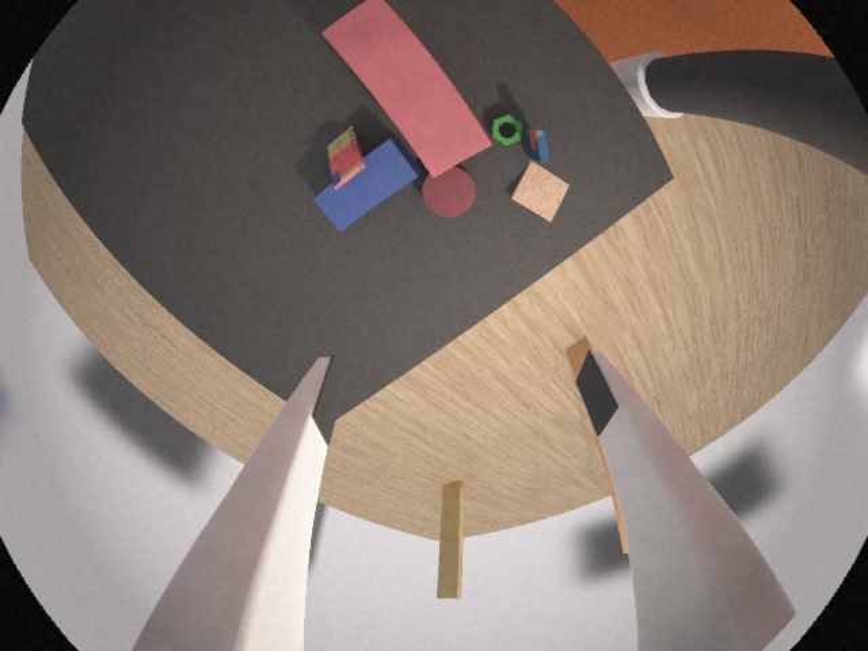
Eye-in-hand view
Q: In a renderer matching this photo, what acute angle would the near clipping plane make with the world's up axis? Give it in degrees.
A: approximately 53°
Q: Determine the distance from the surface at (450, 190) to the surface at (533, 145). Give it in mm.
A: approximately 107 mm
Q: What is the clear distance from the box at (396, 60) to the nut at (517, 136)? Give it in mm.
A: approximately 13 mm
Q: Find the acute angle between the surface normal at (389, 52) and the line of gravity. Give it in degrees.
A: approximately 0°
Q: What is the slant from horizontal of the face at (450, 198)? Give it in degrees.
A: approximately 0°
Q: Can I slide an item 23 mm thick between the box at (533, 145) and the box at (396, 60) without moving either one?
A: yes
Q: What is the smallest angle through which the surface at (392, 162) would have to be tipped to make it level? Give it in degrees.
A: approximately 0°
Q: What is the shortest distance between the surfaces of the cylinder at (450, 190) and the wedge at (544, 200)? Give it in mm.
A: approximately 45 mm
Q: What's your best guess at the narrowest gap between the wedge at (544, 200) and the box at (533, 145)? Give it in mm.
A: approximately 5 mm
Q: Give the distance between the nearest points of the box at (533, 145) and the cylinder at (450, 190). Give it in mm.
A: approximately 73 mm
